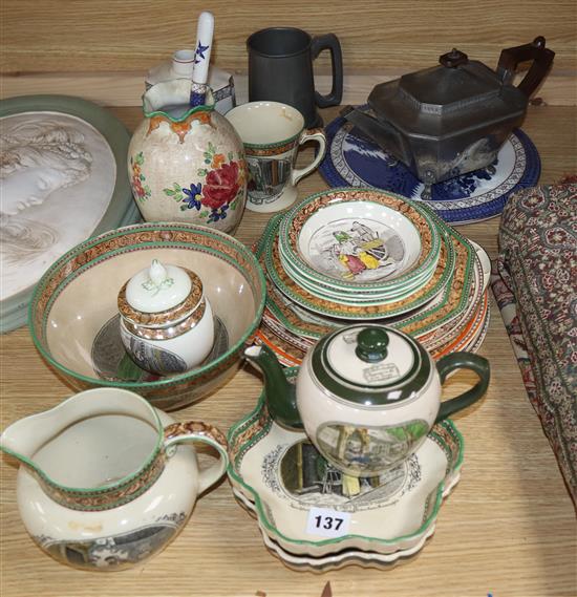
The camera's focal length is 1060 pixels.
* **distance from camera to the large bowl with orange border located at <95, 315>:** 1103 mm
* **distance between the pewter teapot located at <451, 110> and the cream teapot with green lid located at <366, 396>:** 476 mm
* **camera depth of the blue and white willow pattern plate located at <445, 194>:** 1286 mm
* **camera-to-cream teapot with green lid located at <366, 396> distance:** 874 mm
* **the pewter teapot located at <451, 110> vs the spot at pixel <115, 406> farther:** the pewter teapot located at <451, 110>
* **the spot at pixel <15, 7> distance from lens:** 1425 mm
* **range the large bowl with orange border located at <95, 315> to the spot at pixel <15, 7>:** 548 mm
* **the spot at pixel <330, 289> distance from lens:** 1038 mm
